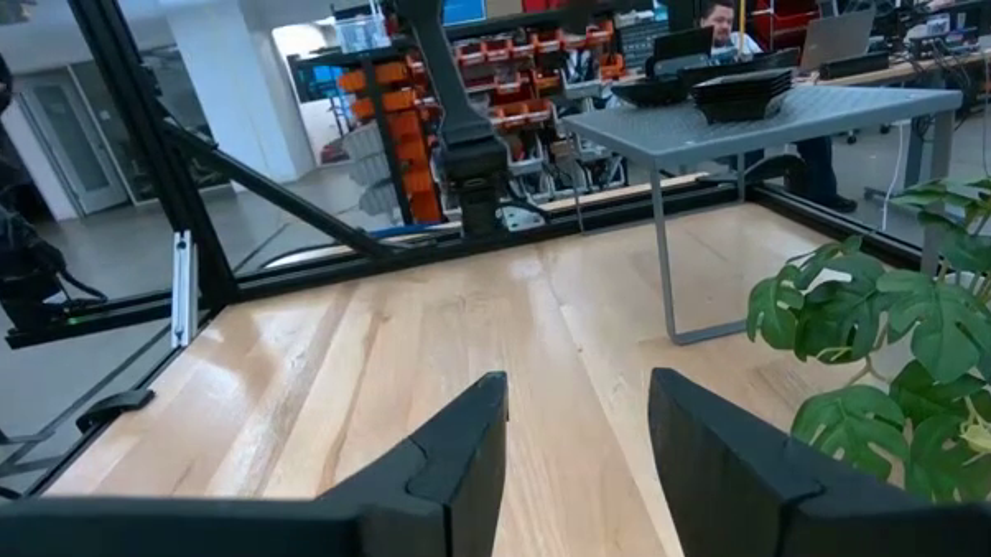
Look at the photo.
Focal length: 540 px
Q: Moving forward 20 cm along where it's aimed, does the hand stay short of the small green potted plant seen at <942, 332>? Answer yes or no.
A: no
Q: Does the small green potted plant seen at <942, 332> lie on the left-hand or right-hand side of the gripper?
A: right
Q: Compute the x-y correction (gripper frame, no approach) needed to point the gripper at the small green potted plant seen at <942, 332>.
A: right: 17.2 cm, then down: 3.8 cm
